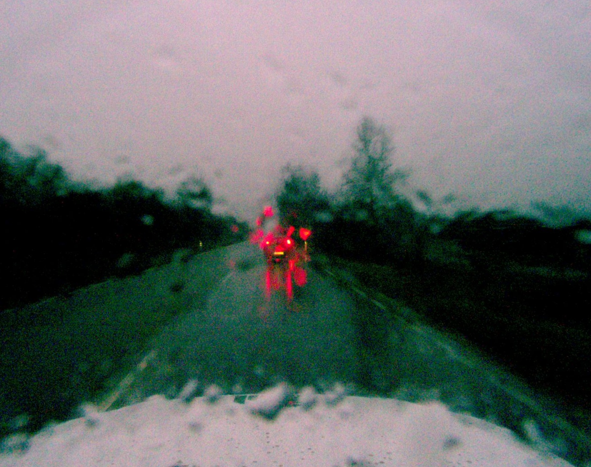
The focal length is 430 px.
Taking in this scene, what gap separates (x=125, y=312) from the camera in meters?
8.23

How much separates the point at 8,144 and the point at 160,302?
14524 millimetres

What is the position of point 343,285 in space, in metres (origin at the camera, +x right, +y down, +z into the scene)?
(1.38, 1.51, 12.99)

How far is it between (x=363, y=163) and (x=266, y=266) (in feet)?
42.1

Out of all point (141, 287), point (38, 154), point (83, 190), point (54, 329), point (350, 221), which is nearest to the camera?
point (54, 329)

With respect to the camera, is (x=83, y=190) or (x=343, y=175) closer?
(x=83, y=190)

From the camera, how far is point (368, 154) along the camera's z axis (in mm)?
31947

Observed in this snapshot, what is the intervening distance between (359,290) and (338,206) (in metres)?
34.8

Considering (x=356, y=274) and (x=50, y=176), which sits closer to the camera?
(x=356, y=274)

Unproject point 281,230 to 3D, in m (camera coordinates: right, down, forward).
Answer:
(-0.84, -0.15, 23.01)

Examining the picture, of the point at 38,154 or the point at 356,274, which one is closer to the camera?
the point at 356,274

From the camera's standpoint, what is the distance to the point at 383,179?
104ft

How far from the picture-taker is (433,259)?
20062 mm

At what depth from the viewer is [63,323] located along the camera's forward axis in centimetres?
729

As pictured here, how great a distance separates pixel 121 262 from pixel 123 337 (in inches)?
709

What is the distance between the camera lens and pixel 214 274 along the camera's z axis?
50.5 feet

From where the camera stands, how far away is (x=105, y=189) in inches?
1099

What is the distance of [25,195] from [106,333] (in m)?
15.3

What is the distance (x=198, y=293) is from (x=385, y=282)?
5.52m

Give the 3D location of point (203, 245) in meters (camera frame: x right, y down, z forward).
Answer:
(-8.35, 1.08, 38.02)

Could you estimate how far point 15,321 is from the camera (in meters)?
7.51

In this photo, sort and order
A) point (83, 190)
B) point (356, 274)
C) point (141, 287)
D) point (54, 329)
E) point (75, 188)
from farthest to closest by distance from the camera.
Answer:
point (83, 190)
point (75, 188)
point (356, 274)
point (141, 287)
point (54, 329)

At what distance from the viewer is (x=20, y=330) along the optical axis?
6765 millimetres
